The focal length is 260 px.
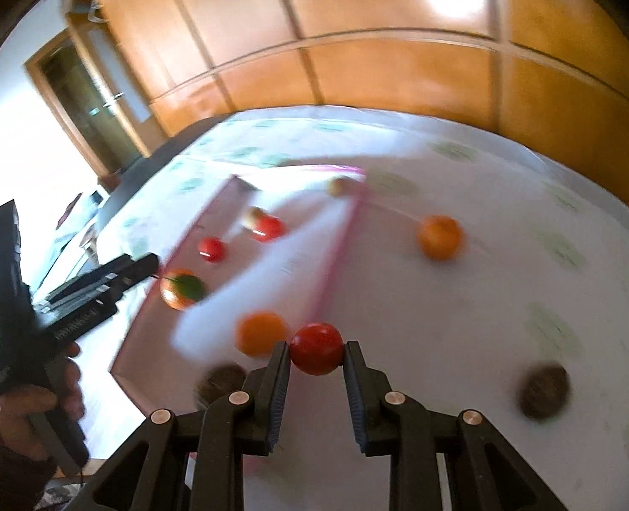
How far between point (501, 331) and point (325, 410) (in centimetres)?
14.6

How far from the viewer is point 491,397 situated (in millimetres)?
130

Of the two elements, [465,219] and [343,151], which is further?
[343,151]

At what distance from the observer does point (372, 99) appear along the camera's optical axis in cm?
43.8

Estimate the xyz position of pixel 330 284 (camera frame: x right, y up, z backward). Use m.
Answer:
(0.013, -0.023, -0.209)

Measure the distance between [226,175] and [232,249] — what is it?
192mm

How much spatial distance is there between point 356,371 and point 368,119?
421mm

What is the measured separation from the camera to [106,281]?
0.13 meters

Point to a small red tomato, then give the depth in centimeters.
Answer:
(316, 354), 11.1 centimeters

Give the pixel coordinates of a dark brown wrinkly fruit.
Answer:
[544,391]

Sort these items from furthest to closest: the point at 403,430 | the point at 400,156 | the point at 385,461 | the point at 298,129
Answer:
the point at 298,129 > the point at 400,156 > the point at 385,461 > the point at 403,430

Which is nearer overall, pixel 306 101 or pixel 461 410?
pixel 461 410

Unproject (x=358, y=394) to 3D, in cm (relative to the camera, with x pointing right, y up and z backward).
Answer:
(1.5, -4.7, -7.9)

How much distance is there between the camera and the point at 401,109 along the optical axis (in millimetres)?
415

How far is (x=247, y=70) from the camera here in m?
0.56

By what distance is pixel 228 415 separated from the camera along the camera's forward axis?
0.07 m

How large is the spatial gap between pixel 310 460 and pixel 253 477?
47mm

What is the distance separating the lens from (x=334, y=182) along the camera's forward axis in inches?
10.69

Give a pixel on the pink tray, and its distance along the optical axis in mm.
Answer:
(302, 258), 242 mm

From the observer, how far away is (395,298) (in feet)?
0.65
